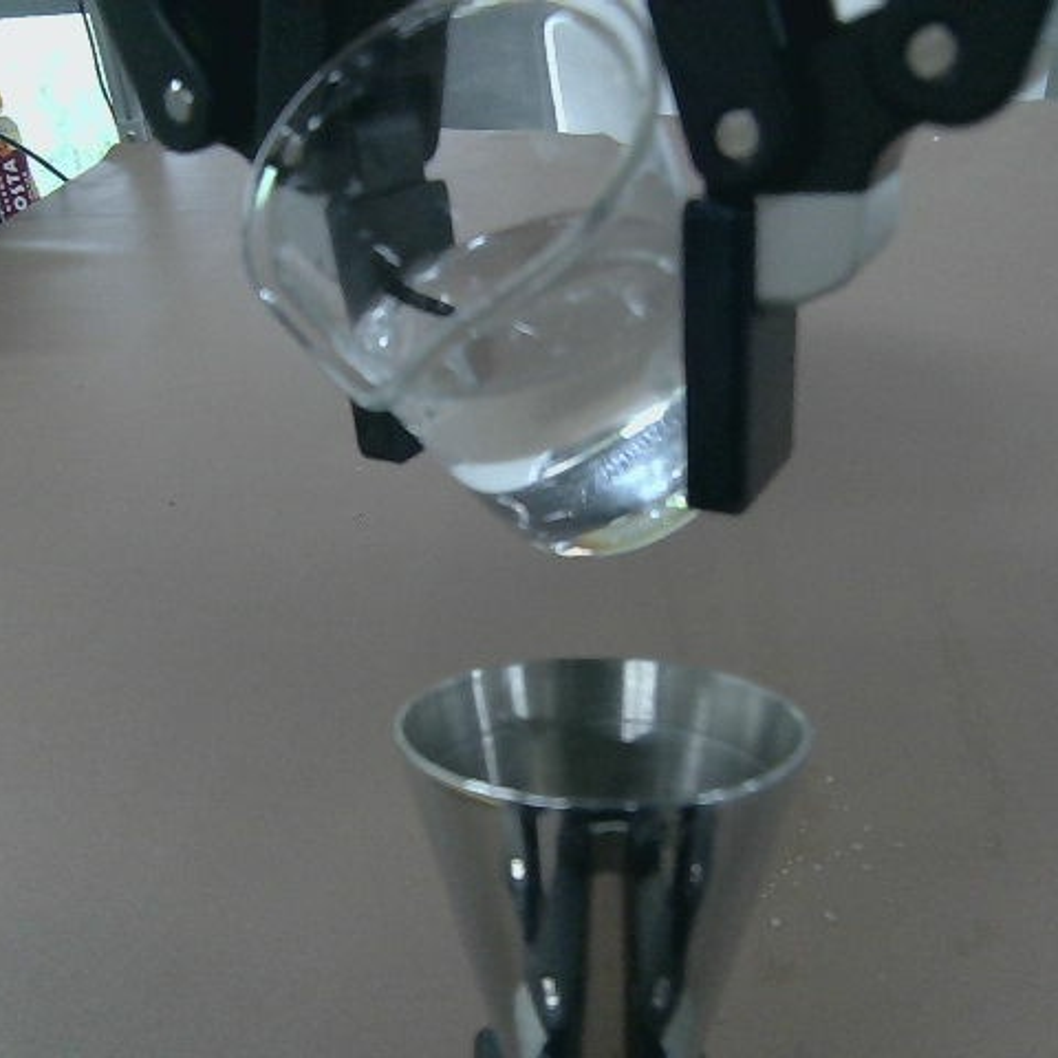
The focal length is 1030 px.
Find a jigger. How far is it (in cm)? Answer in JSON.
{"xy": [600, 816], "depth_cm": 10.9}
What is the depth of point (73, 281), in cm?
78.0
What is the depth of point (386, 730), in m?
0.36
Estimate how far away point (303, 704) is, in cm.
37.2
